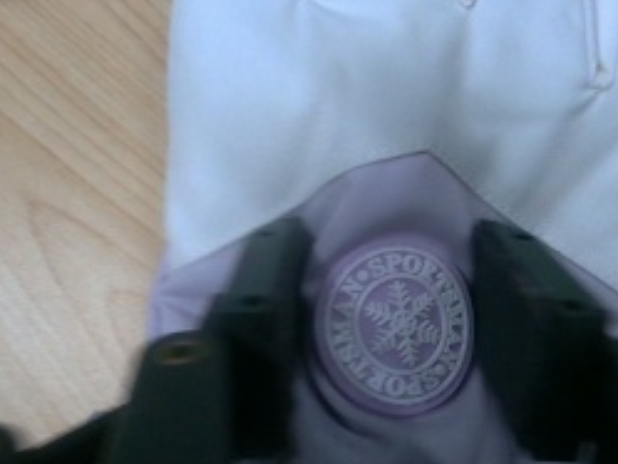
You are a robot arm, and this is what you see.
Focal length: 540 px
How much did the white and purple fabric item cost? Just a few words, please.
Can't tell from the photo.
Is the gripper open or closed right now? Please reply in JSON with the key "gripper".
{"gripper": "open"}
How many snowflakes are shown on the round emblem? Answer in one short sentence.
There is one snowflake on the emblem.
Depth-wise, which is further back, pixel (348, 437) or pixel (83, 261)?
Pixel (83, 261).
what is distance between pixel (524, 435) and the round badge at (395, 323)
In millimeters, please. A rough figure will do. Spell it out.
Twenty-seven millimetres.
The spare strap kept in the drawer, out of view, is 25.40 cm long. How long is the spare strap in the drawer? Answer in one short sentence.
The spare strap is 25.40 cm long.
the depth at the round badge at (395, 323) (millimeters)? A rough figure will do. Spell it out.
Ninety-two millimetres.
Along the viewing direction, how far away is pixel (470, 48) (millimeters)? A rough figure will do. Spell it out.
One hundred nine millimetres.
